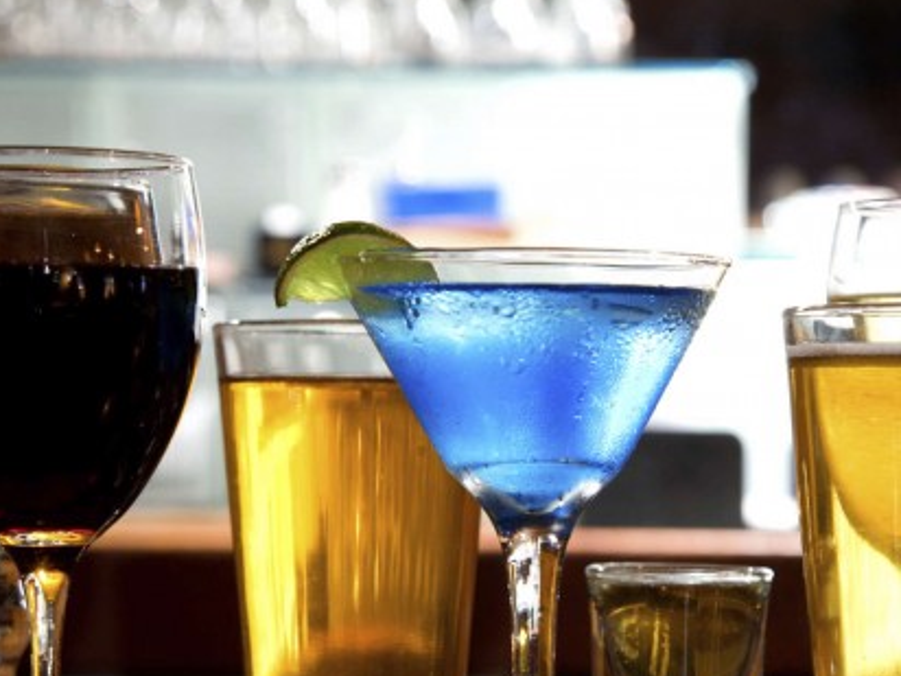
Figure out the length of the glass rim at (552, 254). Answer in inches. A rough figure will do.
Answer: ~4 inches.
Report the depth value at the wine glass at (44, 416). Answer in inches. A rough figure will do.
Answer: ~33 inches.
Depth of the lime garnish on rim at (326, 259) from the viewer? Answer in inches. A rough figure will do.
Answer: ~37 inches.
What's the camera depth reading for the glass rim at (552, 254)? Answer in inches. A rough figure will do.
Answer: ~33 inches.
